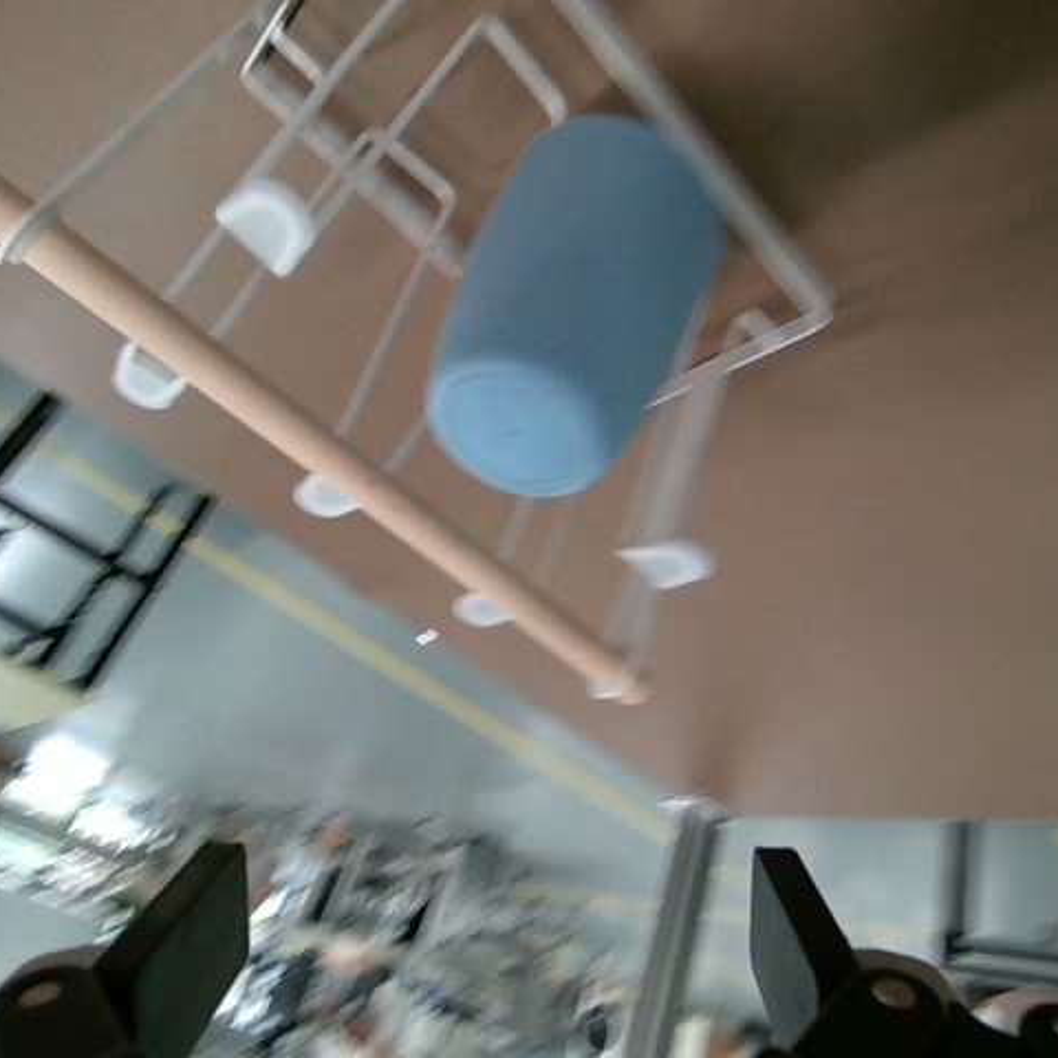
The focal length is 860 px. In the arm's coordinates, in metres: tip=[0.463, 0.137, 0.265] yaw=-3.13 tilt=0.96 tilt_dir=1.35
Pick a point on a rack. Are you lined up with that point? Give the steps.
Rack: pixel (741, 210)
Where the gripper would land, going straight down: (753, 106)
Offset right in the picture ≈ 0.004 m
Offset up in the picture ≈ -0.042 m
Picture right, in the arm's axes = (cos(yaw), sin(yaw)) = (cos(-3.13), sin(-3.13)) = (-1.000, -0.012)
Picture up, in the arm's axes = (-sin(yaw), cos(yaw)) = (0.012, -1.000)
Move = offset right · picture right + offset up · picture up = 0.004 · (-1.000, -0.012) + (-0.042) · (0.012, -1.000) = (-0.005, 0.042) m
Goal = tip + move = (0.463, 0.137) + (-0.005, 0.042) = (0.458, 0.179) m
Distance to move = √((-0.005)² + 0.042²) = 0.042 m
Lined up (within 0.02 m)? 0.042 ≥ 0.02, so no
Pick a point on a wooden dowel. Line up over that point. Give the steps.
Wooden dowel: pixel (285, 430)
Where the gripper would land, going straight down: (753, 106)
Offset right in the picture ≈ -0.102 m
Offset up in the picture ≈ -0.021 m
Picture right, in the arm's axes = (cos(yaw), sin(yaw)) = (cos(-3.13), sin(-3.13)) = (-1.000, -0.012)
Picture up, in the arm's axes = (-sin(yaw), cos(yaw)) = (0.012, -1.000)
Move = offset right · picture right + offset up · picture up = -0.102 · (-1.000, -0.012) + (-0.021) · (0.012, -1.000) = (0.102, 0.022) m
Goal = tip + move = (0.463, 0.137) + (0.102, 0.022) = (0.565, 0.159) m
Distance to move = √(0.102² + 0.022²) = 0.104 m
Lined up before the move (within 0.02 m)? 0.104 ≥ 0.02, so no
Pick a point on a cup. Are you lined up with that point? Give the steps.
Cup: pixel (574, 303)
Where the gripper would land, going straight down: (753, 106)
Offset right in the picture ≈ -0.030 m
Offset up in the picture ≈ 0.003 m
Picture right, in the arm's axes = (cos(yaw), sin(yaw)) = (cos(-3.13), sin(-3.13)) = (-1.000, -0.012)
Picture up, in the arm's axes = (-sin(yaw), cos(yaw)) = (0.012, -1.000)
Move = offset right · picture right + offset up · picture up = -0.030 · (-1.000, -0.012) + 0.003 · (0.012, -1.000) = (0.030, -0.003) m
Goal = tip + move = (0.463, 0.137) + (0.030, -0.003) = (0.493, 0.134) m
Distance to move = √(0.030² + (-0.003)²) = 0.030 m
Lined up (within 0.02 m)? 0.030 ≥ 0.02, so no
